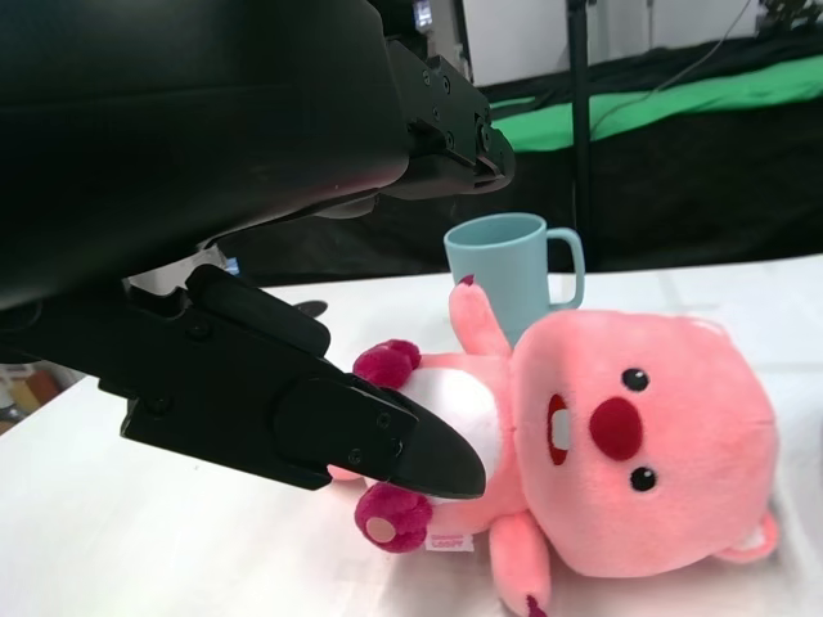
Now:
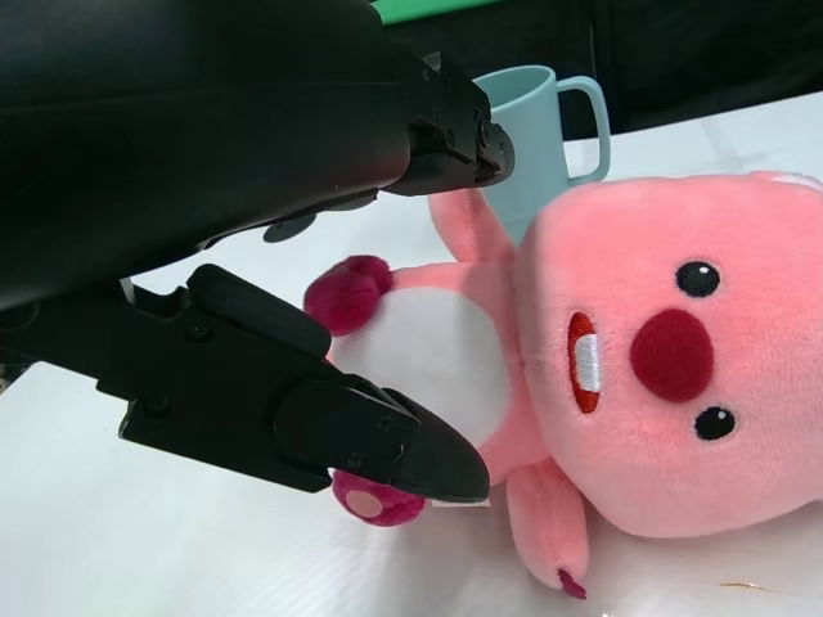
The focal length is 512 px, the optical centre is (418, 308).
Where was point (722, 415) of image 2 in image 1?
[648, 474]
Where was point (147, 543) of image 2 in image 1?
[166, 568]
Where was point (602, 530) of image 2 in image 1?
[562, 575]
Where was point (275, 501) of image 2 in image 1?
[287, 541]
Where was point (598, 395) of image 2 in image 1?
[566, 452]
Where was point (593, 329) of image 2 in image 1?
[565, 406]
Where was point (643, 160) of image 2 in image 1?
[610, 297]
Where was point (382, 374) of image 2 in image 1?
hidden
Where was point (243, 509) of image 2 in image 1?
[257, 545]
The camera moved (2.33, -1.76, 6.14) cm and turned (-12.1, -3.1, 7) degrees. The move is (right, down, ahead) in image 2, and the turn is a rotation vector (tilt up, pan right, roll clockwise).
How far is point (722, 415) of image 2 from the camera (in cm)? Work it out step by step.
Same point in image 1: (648, 474)
Lens distortion: small
Corrected for the turn = (648, 474) rotated by (12.1, 3.1, -7) degrees = (684, 334)
Parallax in y = 334 - 415 = -81 px
Pixels from centre = 334 - 308 = 26 px
Depth = (focal length * move down - pixels from centre * move ahead) / parallax = (512 * (-1.76) - 26 * 6.14) / (-81) = (-901.12 - 159.64) / (-81) = -1060.76 / (-81) = 13.1 cm
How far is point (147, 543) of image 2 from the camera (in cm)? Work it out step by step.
Same point in image 1: (166, 568)
Lens distortion: small
Corrected for the turn = (166, 568) rotated by (12.1, 3.1, -7) degrees = (242, 463)
Parallax in x = 242 - 147 = 95 px
Pixels from centre = 242 - 418 = -176 px
Depth = (focal length * move right - pixels from centre * move ahead) / parallax = (512 * 2.33 - (-176) * 6.14) / 95 = (1192.96 - (-1080.64)) / 95 = 2273.6 / 95 = 23.9 cm
